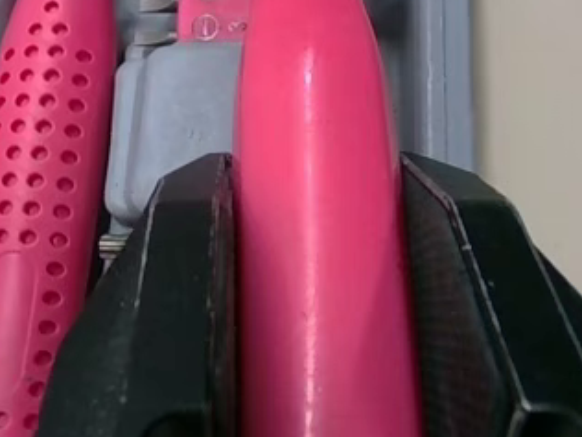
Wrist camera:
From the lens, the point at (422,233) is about 8.2 centimeters away.
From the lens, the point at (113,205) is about 11.1 centimeters away.
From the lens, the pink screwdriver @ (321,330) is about 7.7 centimeters away.
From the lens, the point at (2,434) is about 9.7 centimeters away.
